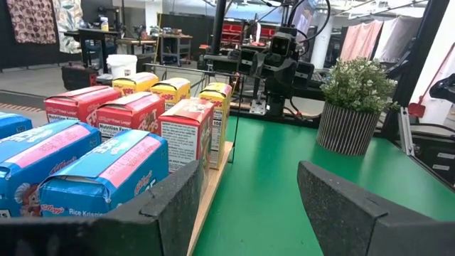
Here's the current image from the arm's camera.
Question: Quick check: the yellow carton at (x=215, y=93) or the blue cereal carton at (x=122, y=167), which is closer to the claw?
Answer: the blue cereal carton

